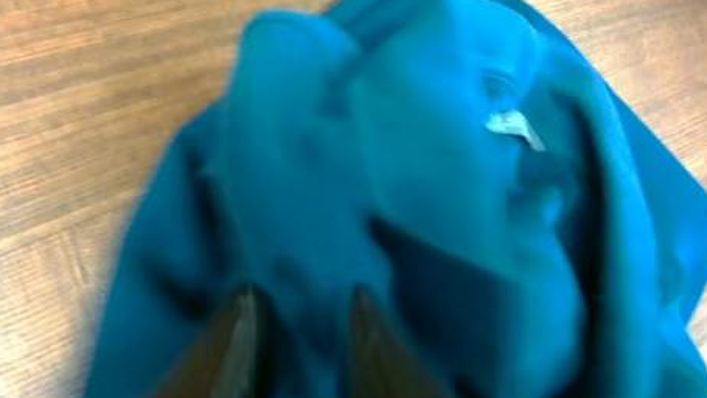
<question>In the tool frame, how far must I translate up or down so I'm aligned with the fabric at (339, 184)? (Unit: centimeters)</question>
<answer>Go 2.9 cm down.</answer>
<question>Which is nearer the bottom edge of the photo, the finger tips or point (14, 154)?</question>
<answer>The finger tips are nearer the bottom of the photo than point (14, 154).</answer>
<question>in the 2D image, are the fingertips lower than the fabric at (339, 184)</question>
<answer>Yes.</answer>
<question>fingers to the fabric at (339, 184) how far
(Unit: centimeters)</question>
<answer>9.5 cm in a straight line.</answer>
